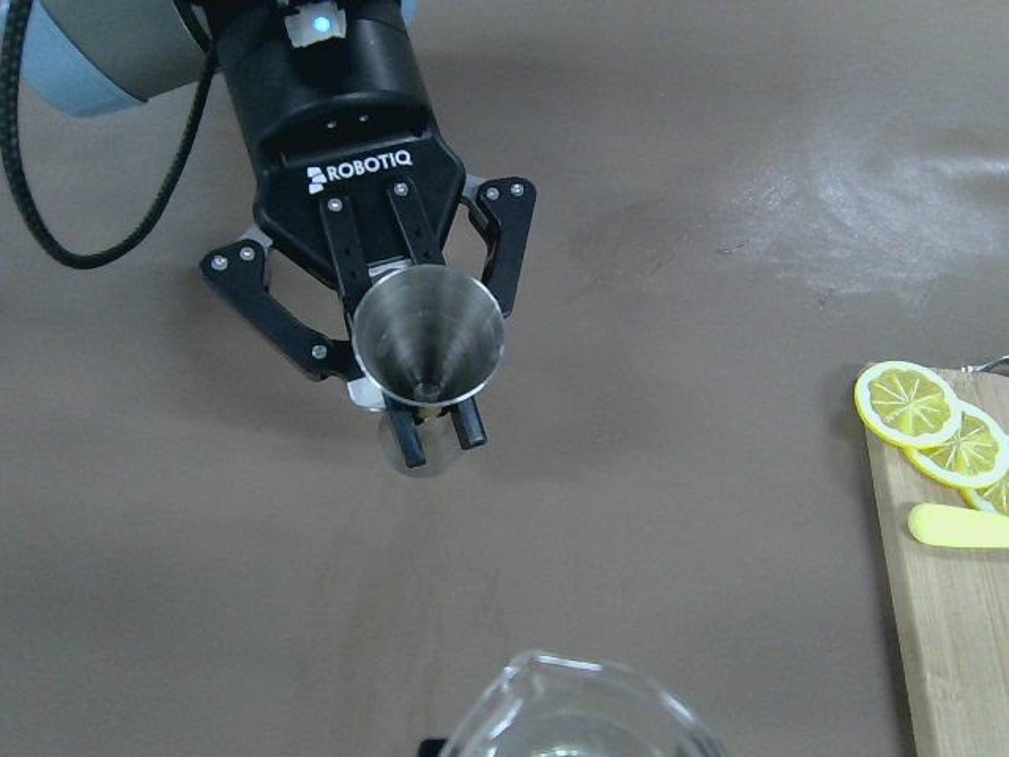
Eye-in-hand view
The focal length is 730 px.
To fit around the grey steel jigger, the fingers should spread 4.4 centimetres.
